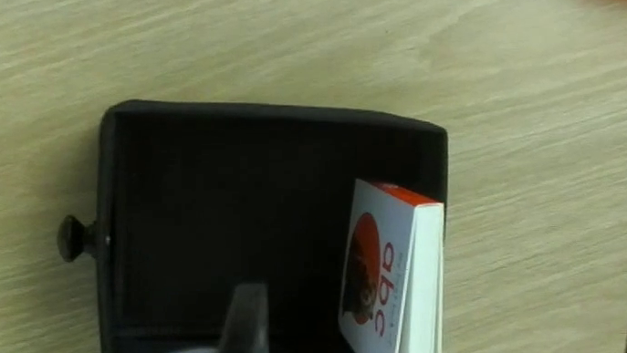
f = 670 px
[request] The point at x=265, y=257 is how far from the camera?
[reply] Roughly 395 millimeters.
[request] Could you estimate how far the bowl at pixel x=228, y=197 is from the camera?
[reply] Roughly 385 millimeters.
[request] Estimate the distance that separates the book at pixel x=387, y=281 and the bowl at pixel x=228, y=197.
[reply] Roughly 112 millimeters.
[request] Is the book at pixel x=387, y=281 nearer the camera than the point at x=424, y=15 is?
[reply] Yes.
